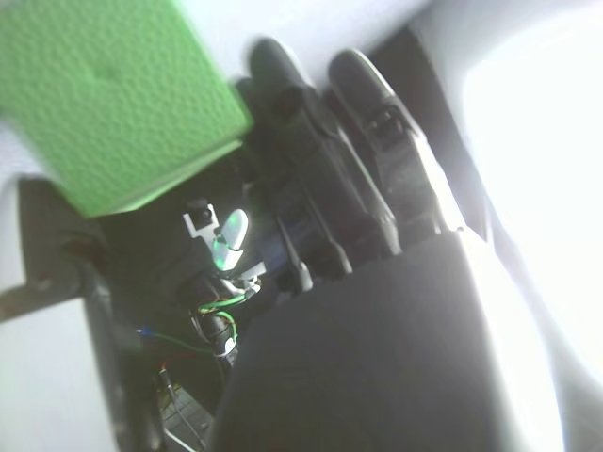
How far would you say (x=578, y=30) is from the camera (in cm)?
33.9

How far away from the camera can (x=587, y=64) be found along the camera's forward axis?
35.7 centimetres

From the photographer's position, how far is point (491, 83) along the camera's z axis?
0.482 meters

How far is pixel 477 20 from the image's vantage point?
42.1cm

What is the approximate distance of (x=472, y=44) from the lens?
454 mm

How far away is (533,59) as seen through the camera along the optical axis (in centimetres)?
40.2

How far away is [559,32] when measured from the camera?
355 mm

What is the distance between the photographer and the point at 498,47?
0.426m
